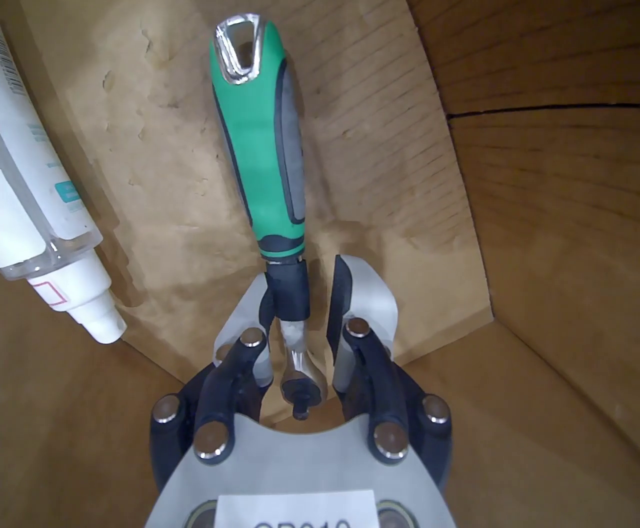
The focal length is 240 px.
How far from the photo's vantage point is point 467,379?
15.6 centimetres

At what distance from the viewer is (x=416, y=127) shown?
11.2cm

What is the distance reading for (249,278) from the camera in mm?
143

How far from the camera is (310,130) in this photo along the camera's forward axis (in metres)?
0.109

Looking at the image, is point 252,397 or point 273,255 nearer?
point 252,397

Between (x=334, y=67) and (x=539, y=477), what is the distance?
8.30 inches

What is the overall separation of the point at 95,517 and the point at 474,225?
0.809 feet

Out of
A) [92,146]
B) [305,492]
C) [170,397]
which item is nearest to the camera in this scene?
[305,492]

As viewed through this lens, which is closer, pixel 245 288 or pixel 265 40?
pixel 265 40

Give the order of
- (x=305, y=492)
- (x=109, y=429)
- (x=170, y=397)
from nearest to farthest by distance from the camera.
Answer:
(x=305, y=492) → (x=170, y=397) → (x=109, y=429)

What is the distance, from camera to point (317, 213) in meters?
0.129

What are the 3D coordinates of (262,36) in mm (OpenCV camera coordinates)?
(-15, -69, 67)

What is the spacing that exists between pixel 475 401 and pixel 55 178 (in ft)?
0.796

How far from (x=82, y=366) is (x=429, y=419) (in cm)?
17.5

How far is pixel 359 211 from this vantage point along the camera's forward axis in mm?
131

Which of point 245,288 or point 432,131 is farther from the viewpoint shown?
point 245,288

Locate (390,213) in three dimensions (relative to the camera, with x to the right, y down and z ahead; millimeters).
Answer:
(43, -29, 133)

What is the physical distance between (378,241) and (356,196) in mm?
30

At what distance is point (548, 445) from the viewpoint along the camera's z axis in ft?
0.364

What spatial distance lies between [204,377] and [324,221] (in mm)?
90

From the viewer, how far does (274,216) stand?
0.098 metres

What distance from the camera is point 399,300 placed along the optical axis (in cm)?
16.0

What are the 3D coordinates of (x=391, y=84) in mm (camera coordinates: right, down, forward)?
(35, -81, 102)
